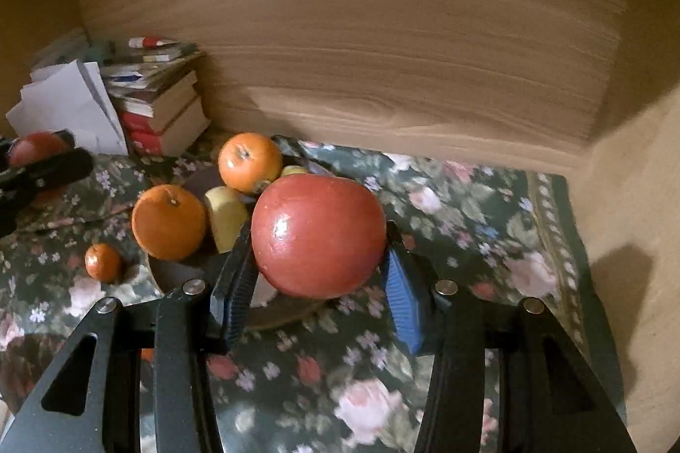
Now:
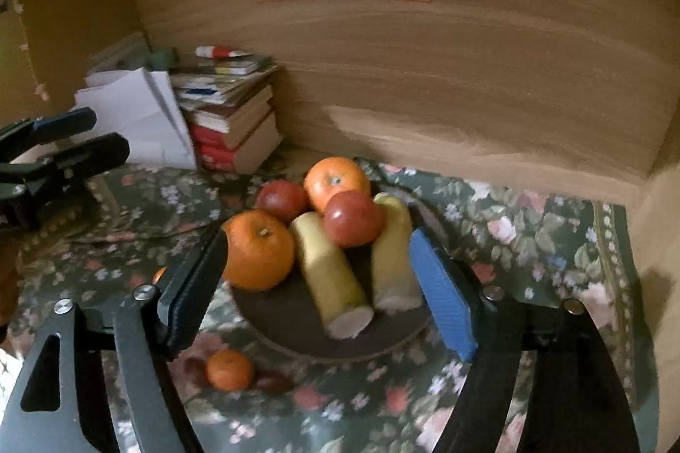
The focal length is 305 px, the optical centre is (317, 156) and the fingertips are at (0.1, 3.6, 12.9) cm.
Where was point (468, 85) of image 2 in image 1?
[381, 57]
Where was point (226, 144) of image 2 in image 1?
[152, 128]
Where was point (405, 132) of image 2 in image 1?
[322, 108]
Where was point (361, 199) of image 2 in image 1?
[272, 172]
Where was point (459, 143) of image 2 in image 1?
[377, 116]
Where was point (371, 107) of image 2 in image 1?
[289, 86]
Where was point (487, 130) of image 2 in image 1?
[403, 101]
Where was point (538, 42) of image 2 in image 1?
[453, 10]
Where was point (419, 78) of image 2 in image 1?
[334, 53]
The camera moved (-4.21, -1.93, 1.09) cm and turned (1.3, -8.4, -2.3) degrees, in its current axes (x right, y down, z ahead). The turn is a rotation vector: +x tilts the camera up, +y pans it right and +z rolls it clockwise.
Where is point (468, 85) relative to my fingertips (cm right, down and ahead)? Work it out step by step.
Match in image 1: (381, 57)
Lens distortion: too large to triangulate
Depth ≈ 27.9 cm
Right of the camera ≈ 15.6 cm
Down from the camera ≈ -7.4 cm
From the fingertips = (right, down, depth) − fingertips = (15.6, -7.4, 27.9) − (0.1, 3.6, 12.9) = (15.5, -11.0, 15.0) cm
Between the fingers? no
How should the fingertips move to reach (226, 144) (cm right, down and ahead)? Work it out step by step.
Match in image 1: (152, 128)
Lens distortion: too large to triangulate
Depth ≈ 34.4 cm
Right of the camera ≈ -10.5 cm
Down from the camera ≈ -1.5 cm
From the fingertips = (right, down, depth) − fingertips = (-10.5, -1.5, 34.4) − (0.1, 3.6, 12.9) = (-10.6, -5.1, 21.5) cm
Between the fingers? no
